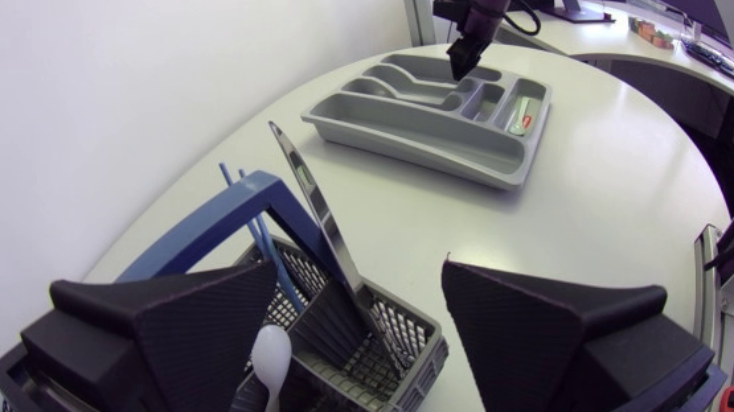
the knife seen at (328, 225) camera distance: 150mm.
the white plastic spoon seen at (269, 358)/the surface at (123, 110) closer to camera: The white plastic spoon seen at (269, 358).
the surface at (367, 336) camera depth: 245mm.
the surface at (386, 124) observed depth: 485mm.
the surface at (364, 9) distance to camera: 846mm.
the surface at (228, 56) observed depth: 570mm.
the surface at (213, 287) distance from lens: 63mm.
